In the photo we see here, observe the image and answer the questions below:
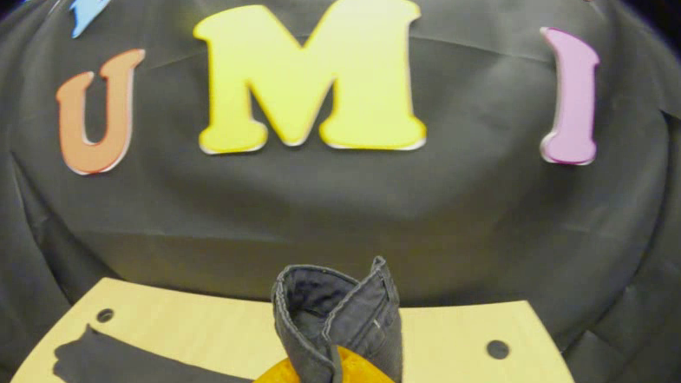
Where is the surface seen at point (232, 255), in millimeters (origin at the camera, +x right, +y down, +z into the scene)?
(-200, 131, 474)

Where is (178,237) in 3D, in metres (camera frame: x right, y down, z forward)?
(-0.316, 0.092, 0.469)

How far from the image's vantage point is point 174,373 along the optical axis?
293mm

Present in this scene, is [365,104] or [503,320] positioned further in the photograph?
[503,320]

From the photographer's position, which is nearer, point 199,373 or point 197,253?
point 199,373

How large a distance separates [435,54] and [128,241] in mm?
720

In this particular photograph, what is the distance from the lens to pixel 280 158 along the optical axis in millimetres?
414

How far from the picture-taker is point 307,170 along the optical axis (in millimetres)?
416

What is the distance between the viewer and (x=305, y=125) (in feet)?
1.305

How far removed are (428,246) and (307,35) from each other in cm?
43.5

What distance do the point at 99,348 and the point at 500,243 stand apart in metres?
0.824

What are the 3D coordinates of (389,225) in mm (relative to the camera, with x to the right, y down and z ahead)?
(78, 60, 436)

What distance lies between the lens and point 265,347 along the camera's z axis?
397mm

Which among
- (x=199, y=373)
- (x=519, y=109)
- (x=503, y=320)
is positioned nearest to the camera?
(x=199, y=373)

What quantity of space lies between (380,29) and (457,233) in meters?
0.393

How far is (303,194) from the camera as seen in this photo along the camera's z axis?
424 mm

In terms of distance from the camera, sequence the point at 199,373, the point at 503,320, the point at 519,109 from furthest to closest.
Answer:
the point at 503,320 → the point at 519,109 → the point at 199,373

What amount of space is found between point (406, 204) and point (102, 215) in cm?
64.7

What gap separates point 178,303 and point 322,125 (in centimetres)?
52.0

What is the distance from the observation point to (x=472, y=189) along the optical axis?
415 mm

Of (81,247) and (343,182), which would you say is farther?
(81,247)

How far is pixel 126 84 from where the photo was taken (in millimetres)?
389

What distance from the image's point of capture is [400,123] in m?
0.389
